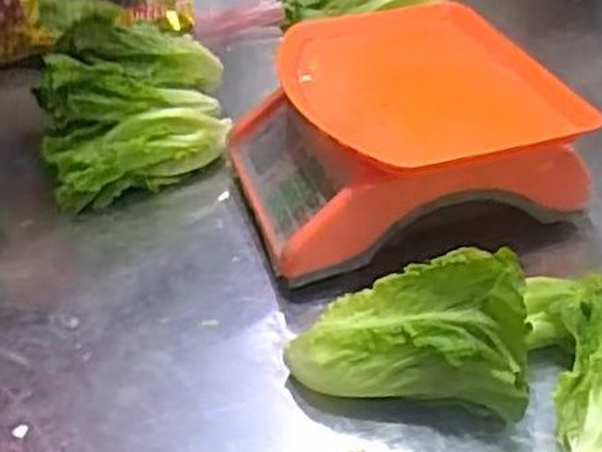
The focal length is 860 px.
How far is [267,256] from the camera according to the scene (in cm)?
76.6

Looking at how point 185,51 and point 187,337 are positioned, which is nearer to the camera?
point 187,337

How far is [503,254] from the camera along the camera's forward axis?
59.5 centimetres

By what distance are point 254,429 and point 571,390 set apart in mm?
228

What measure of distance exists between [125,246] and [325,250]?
0.741 ft

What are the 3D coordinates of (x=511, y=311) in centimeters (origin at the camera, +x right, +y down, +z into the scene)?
(14.4, 5.9, 57.9)

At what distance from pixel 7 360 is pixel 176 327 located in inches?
5.16

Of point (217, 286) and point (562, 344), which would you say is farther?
point (217, 286)

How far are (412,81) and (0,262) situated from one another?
0.43m

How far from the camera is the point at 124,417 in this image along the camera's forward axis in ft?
2.11

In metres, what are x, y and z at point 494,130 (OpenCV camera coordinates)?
(0.160, -0.079, 0.707)

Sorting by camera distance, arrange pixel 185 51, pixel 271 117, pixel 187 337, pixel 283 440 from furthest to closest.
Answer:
1. pixel 185 51
2. pixel 271 117
3. pixel 187 337
4. pixel 283 440

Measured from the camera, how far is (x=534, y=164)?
2.314 ft

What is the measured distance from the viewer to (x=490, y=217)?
76.0 cm

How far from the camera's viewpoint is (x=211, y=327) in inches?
28.49

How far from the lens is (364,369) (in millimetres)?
606

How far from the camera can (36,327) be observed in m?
0.76

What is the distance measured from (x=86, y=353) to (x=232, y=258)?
16.2 cm

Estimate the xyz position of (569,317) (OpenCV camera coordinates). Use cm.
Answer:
(20.6, 7.0, 64.4)

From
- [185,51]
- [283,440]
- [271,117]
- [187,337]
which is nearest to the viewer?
[283,440]

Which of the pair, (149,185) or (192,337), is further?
(149,185)

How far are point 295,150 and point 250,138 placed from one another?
82 mm

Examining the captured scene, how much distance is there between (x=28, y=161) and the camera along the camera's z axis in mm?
1053
